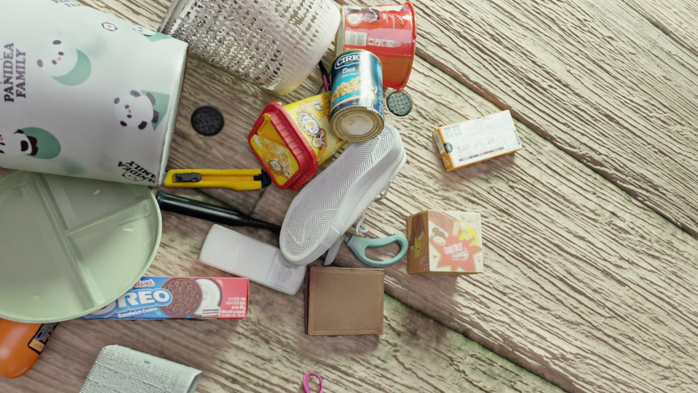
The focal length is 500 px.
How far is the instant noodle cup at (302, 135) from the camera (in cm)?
73.6
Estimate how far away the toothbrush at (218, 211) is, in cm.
71.7
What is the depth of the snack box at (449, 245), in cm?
78.5
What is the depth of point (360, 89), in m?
0.663
